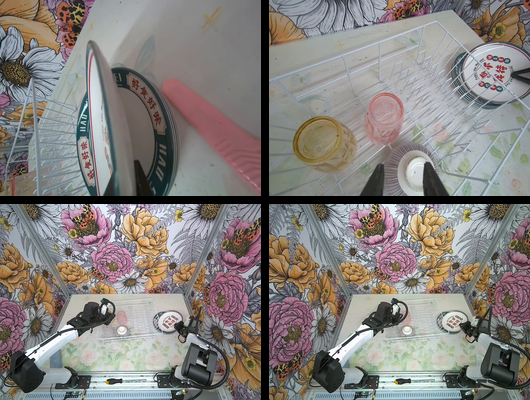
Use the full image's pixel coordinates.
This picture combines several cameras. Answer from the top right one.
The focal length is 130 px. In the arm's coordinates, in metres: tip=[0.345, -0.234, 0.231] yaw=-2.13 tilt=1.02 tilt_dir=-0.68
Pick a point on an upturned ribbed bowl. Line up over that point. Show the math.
Upturned ribbed bowl: pixel (411, 176)
Where the gripper would land: (383, 177)
Error right in the image ≈ 0.041 m
Error up in the image ≈ 0.000 m
Image right, in the arm's axes = (cos(yaw), sin(yaw)) = (cos(-2.13), sin(-2.13)) = (-0.531, -0.848)
Image up, in the arm's axes = (-sin(yaw), cos(yaw)) = (0.848, -0.531)
Move = error right · image right + error up · image up = 0.041 · (-0.531, -0.848) + 0.000 · (0.848, -0.531) = (-0.022, -0.035) m
Goal = tip + move = (0.345, -0.234) + (-0.022, -0.035) = (0.323, -0.269) m
Distance to move = √((-0.022)² + (-0.035)²) = 0.041 m
Lined up before the move (within 0.02 m)? 0.041 ≥ 0.02, so no
